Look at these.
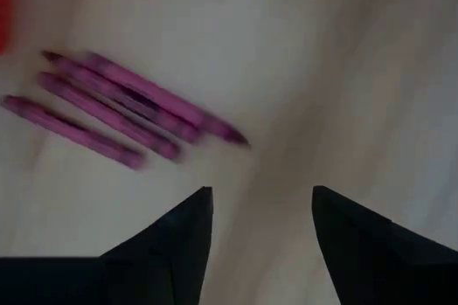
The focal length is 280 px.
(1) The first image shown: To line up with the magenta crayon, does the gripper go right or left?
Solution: left
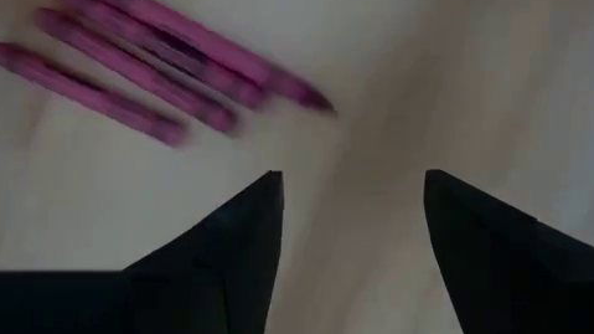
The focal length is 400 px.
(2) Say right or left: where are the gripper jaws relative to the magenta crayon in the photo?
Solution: right
